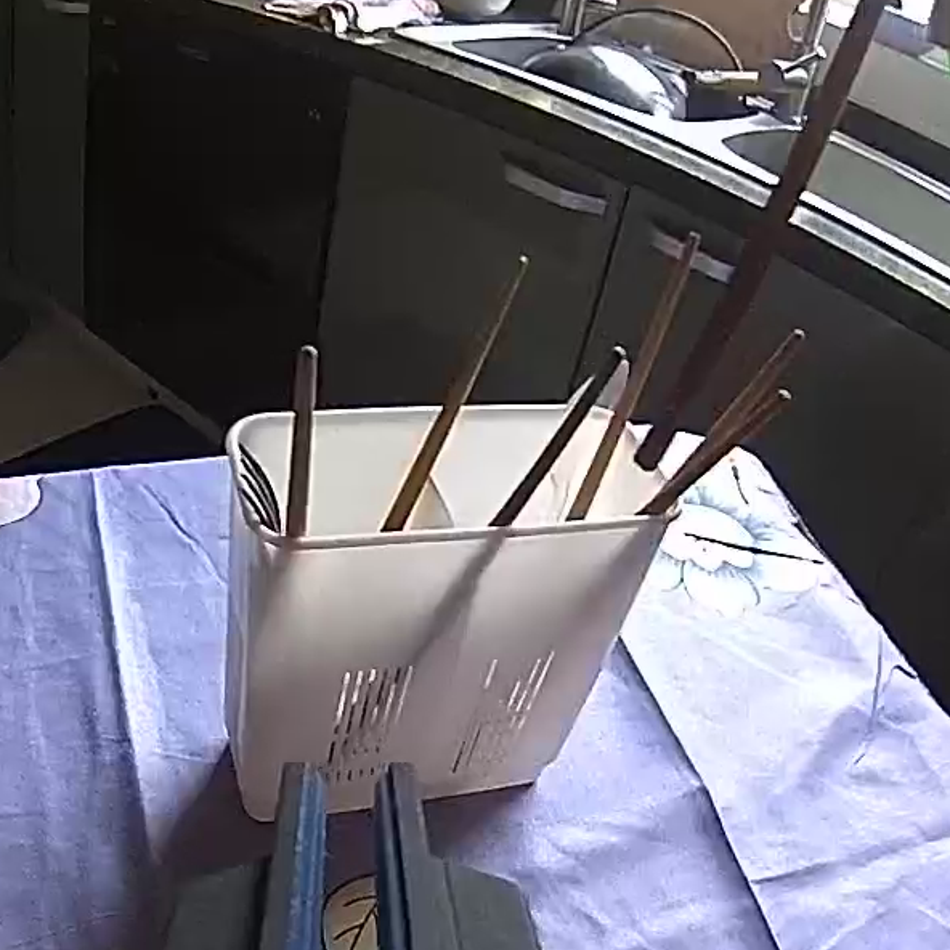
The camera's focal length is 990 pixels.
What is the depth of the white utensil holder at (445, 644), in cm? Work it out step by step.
Actual size ≈ 13.8 cm
Opposite edges: (230, 617), (631, 603)
Size in pixels = sqrt((631 - 230)^2 + (617 - 603)^2) = 401 px
Distance from the camera = focal length * actual size / size in pixels = 990 * 13.8 / 401 = 34.1 cm
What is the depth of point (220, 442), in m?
1.72
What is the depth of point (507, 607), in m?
0.32
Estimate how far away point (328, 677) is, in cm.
32.7
